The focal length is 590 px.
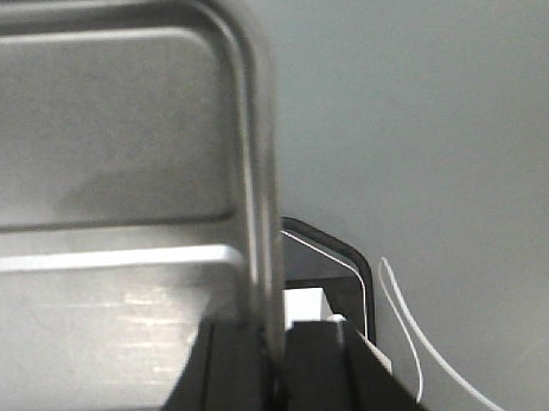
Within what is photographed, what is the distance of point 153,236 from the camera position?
0.14 metres

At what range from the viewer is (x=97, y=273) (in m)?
0.14

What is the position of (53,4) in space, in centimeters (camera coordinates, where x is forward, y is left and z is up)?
(11.4, 4.3, 3.9)

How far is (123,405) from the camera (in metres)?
0.15

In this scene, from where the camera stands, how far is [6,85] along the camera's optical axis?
12.4 centimetres

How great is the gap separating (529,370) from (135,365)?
987 millimetres

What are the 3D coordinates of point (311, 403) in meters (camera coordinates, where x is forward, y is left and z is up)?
(0.094, -0.006, -0.032)

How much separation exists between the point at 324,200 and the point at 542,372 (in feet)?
1.53

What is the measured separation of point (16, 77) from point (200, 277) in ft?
0.20

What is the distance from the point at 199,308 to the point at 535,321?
3.115 feet

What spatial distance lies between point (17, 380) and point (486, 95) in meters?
0.89

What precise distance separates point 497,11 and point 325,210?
0.42 metres

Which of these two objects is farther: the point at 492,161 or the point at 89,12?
the point at 492,161

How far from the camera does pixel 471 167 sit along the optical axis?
0.93 metres

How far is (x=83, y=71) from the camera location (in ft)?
0.40

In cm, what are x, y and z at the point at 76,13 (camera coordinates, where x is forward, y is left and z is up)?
(11.6, 3.9, 3.8)

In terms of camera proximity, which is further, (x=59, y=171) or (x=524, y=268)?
(x=524, y=268)

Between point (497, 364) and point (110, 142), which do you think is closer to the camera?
point (110, 142)

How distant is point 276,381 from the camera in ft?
0.34

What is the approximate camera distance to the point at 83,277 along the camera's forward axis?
5.54 inches

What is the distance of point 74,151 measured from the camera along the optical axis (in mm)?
128
